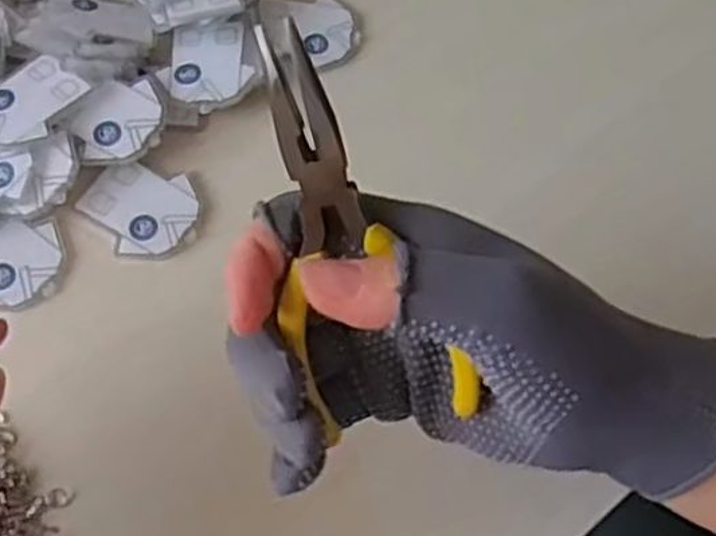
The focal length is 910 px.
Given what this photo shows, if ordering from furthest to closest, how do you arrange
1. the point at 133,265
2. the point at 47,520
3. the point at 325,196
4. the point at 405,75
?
the point at 405,75 > the point at 133,265 > the point at 47,520 > the point at 325,196

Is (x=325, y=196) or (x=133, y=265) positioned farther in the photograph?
(x=133, y=265)

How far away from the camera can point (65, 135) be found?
0.40 metres

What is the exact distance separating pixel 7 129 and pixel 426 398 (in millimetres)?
229

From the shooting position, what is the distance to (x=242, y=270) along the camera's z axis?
25.2cm

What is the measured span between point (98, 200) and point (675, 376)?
256 mm

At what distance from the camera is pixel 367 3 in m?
0.46

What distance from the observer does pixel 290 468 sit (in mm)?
266

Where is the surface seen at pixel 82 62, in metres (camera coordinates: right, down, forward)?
(-0.125, -0.093, 0.410)

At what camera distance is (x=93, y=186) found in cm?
40.4

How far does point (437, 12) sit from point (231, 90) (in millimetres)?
116

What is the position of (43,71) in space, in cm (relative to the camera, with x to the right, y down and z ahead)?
(-14.3, -8.9, 41.1)

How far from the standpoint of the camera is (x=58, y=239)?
15.54 inches

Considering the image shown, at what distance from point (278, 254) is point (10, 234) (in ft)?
0.61

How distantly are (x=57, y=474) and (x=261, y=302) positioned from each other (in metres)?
0.15

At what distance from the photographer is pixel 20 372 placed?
1.219 ft

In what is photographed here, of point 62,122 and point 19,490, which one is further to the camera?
point 62,122

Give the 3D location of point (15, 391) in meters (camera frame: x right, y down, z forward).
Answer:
(-0.140, 0.050, 0.368)

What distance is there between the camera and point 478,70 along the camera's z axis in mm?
453

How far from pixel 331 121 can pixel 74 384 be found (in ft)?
0.62

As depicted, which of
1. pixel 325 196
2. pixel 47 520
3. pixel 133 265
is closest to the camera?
pixel 325 196

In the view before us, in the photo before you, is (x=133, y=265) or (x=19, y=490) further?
(x=133, y=265)

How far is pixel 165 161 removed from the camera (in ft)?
1.35
